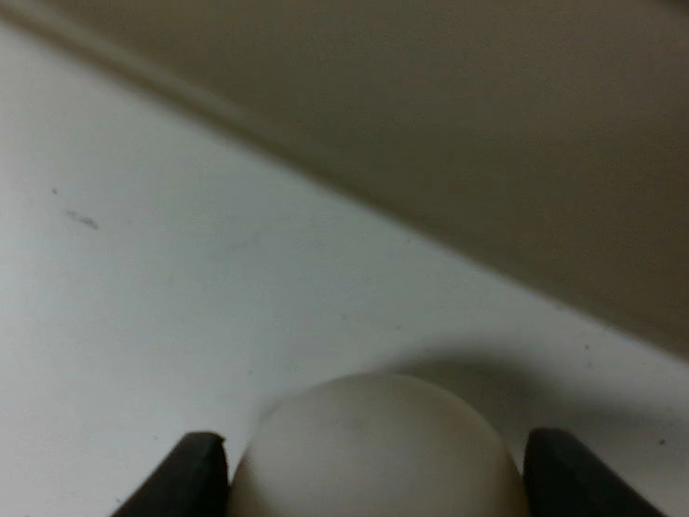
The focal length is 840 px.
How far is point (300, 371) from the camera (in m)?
0.131
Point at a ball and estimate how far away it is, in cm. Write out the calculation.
Location: (379, 497)
Edge pixels: (232, 485), (521, 485)
Apparent size = 521 - 232 = 289 px
Actual size ~ 3.7 cm
Distance = focal length * actual size / apparent size = 840 * 3.7 / 289 = 10.8 cm
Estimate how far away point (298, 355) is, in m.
0.131
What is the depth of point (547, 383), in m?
0.132
